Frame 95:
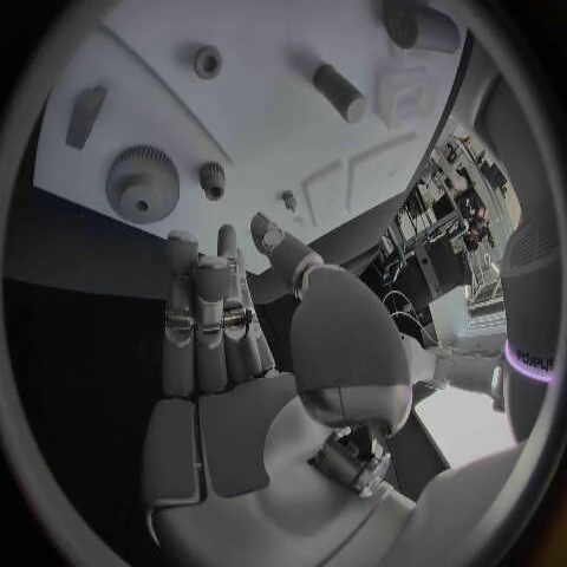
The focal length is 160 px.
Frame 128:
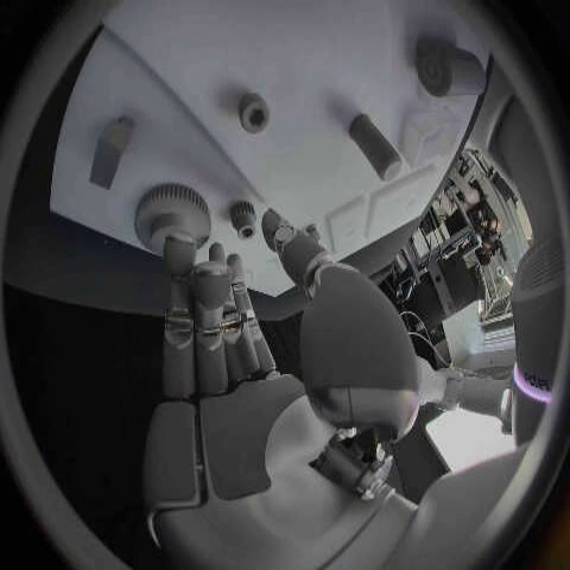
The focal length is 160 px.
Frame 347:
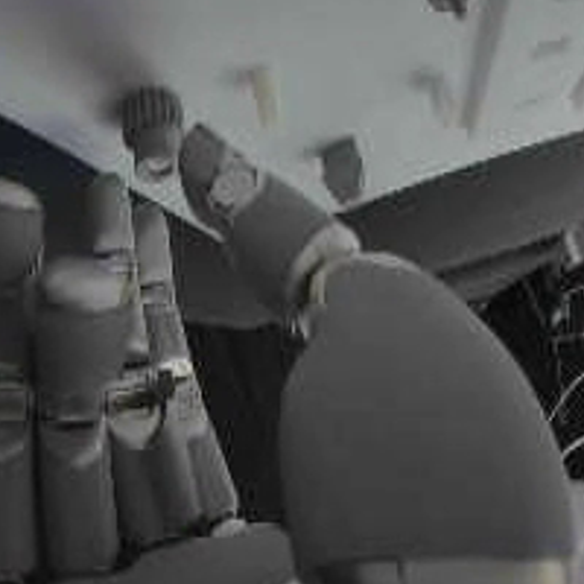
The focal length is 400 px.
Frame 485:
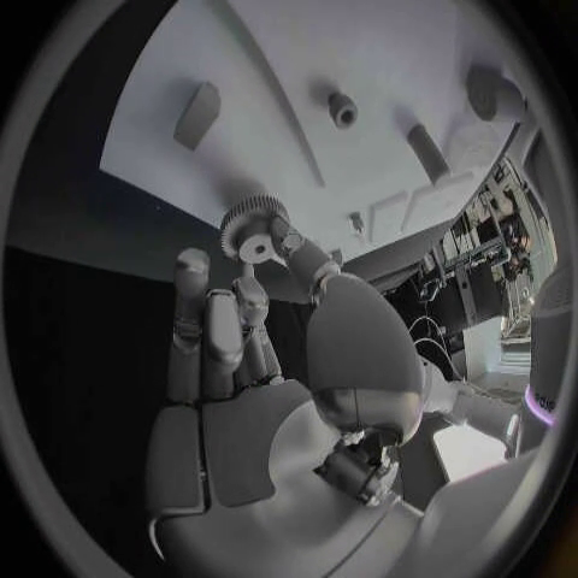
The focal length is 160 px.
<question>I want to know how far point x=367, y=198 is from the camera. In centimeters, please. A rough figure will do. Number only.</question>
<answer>16</answer>
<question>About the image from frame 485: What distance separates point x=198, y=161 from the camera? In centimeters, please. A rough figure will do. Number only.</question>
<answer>9</answer>
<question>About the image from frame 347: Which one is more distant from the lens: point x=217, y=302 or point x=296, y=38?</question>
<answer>point x=217, y=302</answer>
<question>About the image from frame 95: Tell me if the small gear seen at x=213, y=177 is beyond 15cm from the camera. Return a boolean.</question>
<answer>false</answer>
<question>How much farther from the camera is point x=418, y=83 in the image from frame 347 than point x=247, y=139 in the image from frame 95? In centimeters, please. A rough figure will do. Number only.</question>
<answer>6</answer>
